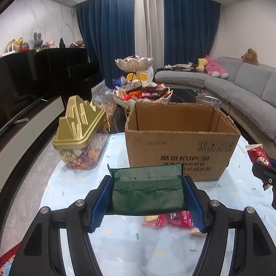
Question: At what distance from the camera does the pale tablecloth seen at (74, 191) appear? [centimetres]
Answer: I'd estimate 29.6 cm.

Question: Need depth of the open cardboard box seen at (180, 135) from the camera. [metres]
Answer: Maybe 0.219 m.

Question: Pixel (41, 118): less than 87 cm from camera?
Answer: nope

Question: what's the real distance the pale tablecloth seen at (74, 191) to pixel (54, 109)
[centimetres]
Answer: Somewhere around 140.5 cm.

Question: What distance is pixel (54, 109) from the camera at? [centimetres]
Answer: Roughly 131.5 cm.

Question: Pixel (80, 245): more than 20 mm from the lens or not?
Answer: yep

